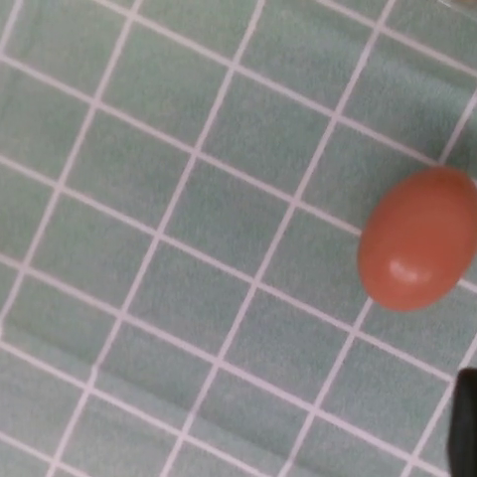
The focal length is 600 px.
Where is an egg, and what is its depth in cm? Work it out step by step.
Location: (420, 238)
Edges: (374, 299), (468, 177)
Apparent size = √((468 - 374)² + (299 - 177)²) = 154 px
True size ≈ 5.7 cm
Distance from the camera = focal length · true size / apparent size = 600 · 5.7 / 154 = 22.2 cm
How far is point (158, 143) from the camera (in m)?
0.259
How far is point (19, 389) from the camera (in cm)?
27.7
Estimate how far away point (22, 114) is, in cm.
26.2
